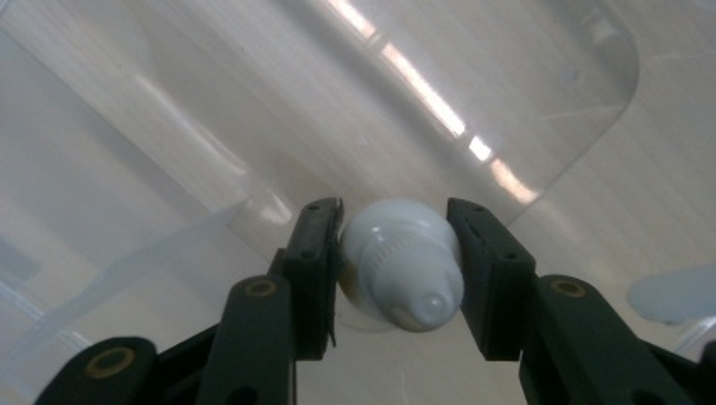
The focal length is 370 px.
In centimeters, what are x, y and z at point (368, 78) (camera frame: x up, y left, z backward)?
(5.2, -0.5, -15.5)

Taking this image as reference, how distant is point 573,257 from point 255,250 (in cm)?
14.7

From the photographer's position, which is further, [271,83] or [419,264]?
[271,83]

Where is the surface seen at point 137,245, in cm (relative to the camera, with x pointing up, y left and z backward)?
(-2.0, 10.1, -16.8)

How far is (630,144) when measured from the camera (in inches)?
6.28

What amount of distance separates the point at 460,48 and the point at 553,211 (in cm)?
8.3

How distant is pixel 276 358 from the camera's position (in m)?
0.053

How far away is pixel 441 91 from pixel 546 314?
113mm

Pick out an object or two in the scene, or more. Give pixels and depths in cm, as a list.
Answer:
- white bottle (401,262): 7.6 cm

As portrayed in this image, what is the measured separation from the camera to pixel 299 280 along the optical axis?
7.4cm

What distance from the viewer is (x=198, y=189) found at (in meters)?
0.164

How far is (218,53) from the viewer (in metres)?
0.153

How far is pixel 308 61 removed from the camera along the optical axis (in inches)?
6.04

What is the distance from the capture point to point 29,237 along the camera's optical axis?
0.551 ft

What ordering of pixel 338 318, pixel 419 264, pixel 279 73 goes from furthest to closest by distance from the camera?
pixel 338 318 → pixel 279 73 → pixel 419 264

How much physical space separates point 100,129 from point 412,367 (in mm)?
181

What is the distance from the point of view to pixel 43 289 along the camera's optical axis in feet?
0.567

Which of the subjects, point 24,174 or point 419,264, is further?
point 24,174
